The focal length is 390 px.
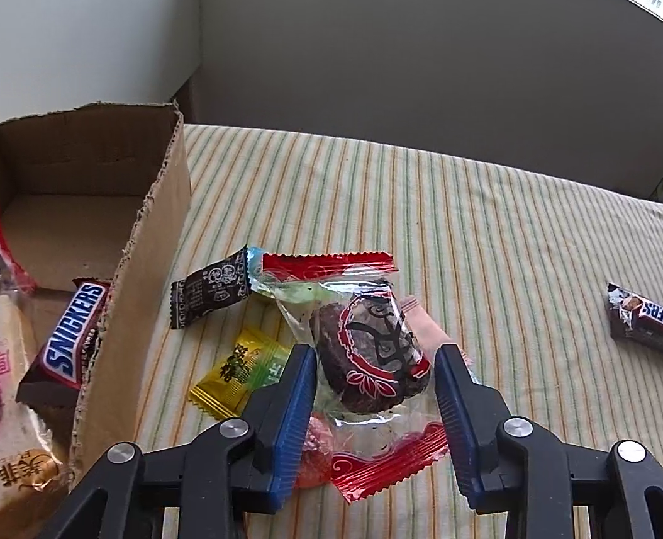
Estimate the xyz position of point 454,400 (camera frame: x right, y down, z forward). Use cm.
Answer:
(2.9, 3.2, 8.7)

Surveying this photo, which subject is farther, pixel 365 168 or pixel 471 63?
pixel 471 63

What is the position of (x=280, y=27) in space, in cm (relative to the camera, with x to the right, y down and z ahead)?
(-9.7, -41.0, 56.7)

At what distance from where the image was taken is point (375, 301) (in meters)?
0.124

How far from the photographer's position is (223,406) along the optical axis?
15.5cm

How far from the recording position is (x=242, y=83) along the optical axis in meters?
0.656

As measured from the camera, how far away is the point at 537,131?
668mm

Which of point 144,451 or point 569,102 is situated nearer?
point 144,451

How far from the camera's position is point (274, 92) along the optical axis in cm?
66.8

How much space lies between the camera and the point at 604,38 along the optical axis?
0.483 meters

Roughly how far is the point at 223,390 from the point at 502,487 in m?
0.126

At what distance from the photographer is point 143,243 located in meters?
0.140

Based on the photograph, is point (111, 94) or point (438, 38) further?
point (438, 38)

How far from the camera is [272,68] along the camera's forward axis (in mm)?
629

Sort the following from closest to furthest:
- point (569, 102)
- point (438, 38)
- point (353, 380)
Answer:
point (353, 380) < point (438, 38) < point (569, 102)

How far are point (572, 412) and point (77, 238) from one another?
295 mm

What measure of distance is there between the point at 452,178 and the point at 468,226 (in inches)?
1.86

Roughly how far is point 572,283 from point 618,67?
2.081 feet

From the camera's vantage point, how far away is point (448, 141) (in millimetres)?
719

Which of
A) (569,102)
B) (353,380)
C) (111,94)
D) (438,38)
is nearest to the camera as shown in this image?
(353,380)

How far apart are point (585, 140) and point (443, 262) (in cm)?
70.1

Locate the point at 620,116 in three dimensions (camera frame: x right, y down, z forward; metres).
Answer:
(0.601, -0.321, 0.600)

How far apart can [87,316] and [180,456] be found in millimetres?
98
